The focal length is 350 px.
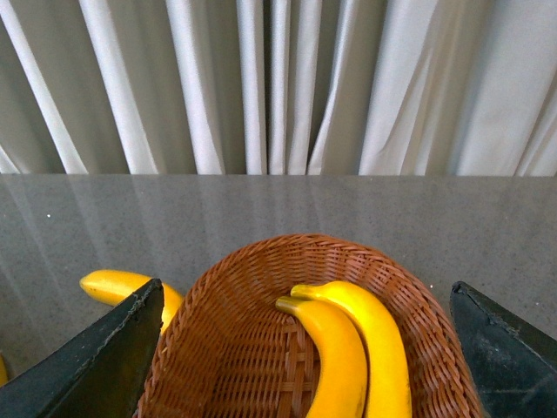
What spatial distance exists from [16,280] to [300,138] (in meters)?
0.476

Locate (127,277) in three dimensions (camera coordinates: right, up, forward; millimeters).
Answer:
(-172, -73, 393)

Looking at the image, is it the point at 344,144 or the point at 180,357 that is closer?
the point at 180,357

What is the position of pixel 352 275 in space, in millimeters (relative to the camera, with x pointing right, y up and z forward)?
(82, -69, 380)

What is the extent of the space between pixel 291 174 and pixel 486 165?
14.33 inches

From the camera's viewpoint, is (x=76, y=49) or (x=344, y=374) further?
(x=76, y=49)

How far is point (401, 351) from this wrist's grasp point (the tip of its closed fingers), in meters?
0.235

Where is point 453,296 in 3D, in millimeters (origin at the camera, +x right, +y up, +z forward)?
(51, -24, 100)

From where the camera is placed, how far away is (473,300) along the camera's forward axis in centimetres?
8.9

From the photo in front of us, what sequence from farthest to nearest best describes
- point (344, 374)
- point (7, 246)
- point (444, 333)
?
point (7, 246) → point (444, 333) → point (344, 374)

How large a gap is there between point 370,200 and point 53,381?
1.877 ft

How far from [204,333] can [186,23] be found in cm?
46.0

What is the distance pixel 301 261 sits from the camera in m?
0.396

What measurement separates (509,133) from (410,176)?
0.580ft

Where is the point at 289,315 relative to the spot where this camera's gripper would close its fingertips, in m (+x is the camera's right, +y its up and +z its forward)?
(0.004, -0.086, 0.267)

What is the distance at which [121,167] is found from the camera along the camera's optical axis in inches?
28.49

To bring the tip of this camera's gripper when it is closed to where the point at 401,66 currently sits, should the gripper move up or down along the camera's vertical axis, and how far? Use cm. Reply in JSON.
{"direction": "up", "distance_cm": 25.2}

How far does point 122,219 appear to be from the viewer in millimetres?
561

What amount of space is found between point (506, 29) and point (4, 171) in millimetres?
942

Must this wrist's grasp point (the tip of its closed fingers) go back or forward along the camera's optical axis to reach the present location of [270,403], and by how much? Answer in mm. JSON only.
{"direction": "forward", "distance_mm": 194}

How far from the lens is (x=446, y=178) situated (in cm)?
66.4

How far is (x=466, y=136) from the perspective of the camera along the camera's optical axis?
62.1cm

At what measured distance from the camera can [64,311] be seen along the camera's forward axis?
400mm

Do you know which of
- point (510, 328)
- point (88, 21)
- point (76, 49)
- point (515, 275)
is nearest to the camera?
point (510, 328)

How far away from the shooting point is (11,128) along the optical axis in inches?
25.87

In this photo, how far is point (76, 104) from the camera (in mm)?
639

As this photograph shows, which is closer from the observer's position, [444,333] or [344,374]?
[344,374]
